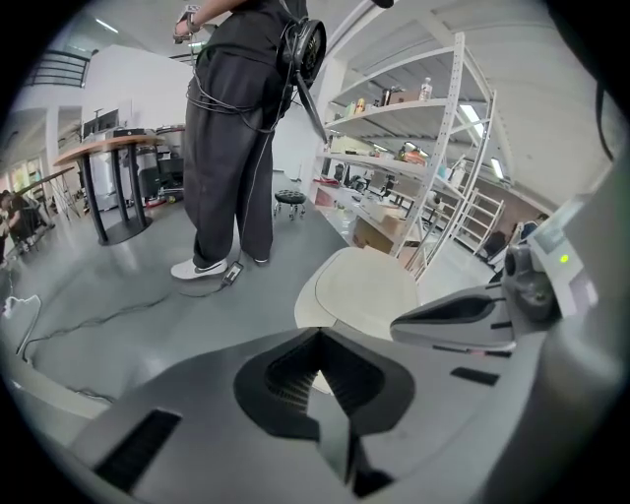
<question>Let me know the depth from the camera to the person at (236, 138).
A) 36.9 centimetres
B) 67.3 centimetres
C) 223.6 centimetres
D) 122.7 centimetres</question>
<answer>A</answer>
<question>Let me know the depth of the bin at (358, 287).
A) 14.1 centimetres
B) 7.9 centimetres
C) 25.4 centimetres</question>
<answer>C</answer>
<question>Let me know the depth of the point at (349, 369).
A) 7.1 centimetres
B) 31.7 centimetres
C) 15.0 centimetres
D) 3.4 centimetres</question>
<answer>A</answer>
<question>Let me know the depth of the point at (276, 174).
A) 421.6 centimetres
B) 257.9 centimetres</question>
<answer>A</answer>
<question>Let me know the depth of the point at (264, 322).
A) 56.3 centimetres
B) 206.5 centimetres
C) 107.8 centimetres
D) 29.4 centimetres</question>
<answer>A</answer>
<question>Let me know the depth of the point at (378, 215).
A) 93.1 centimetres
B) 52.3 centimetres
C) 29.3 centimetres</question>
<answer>A</answer>
